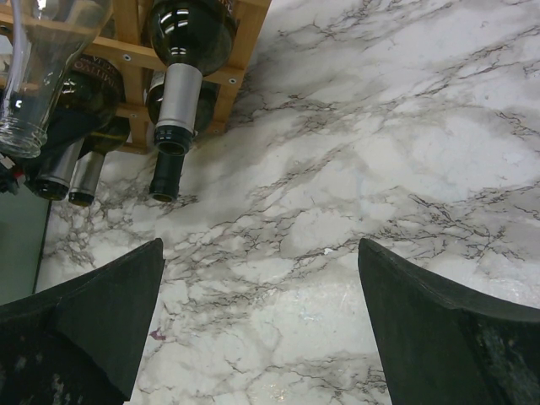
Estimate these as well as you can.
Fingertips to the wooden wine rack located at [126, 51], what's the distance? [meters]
It measures 0.267 meters.
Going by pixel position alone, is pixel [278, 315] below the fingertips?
Yes.
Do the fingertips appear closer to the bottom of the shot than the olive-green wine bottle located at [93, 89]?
Yes.
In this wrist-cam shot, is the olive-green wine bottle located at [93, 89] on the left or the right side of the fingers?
Left, that's it.
